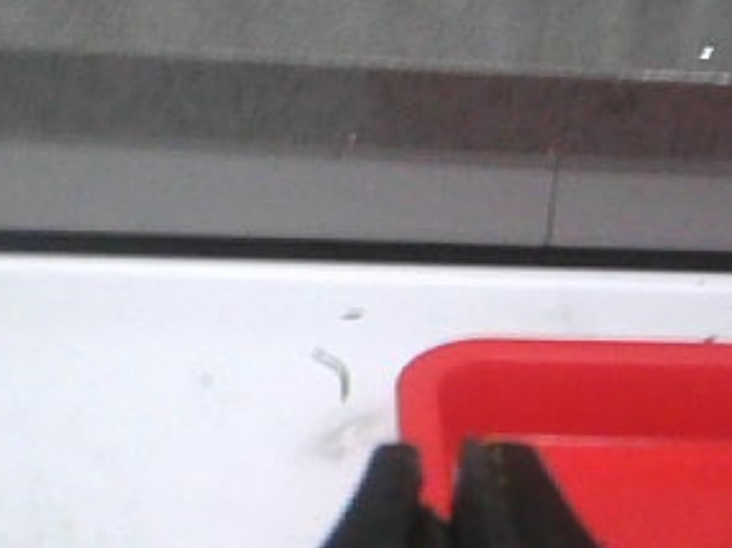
### Of the point at (x=554, y=359) and the point at (x=710, y=236), which is a longer way from the camera?
The point at (x=710, y=236) is further.

### Find the real distance, not the image one, between the point at (x=515, y=177) and the point at (x=403, y=541).
I get 17.7 inches.

### Please tell me whether the point at (x=515, y=177) or the point at (x=692, y=500) is farther from the camera.
The point at (x=515, y=177) is the farther one.

### How far is the point at (x=1, y=262) from where the picture was taken?
It's roughly 21.4 inches from the lens.

